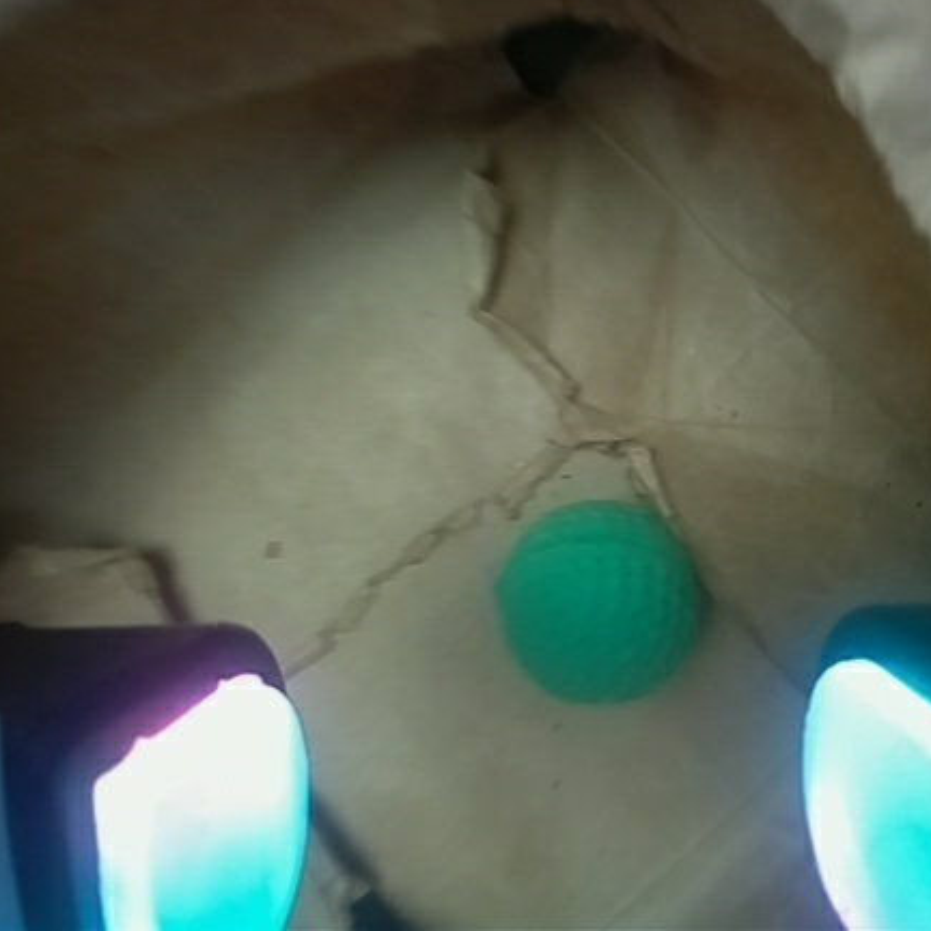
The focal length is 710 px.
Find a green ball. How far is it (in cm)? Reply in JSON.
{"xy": [598, 595], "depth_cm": 13.0}
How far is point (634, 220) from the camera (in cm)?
16.7
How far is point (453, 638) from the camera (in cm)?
16.1
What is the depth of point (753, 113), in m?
0.15
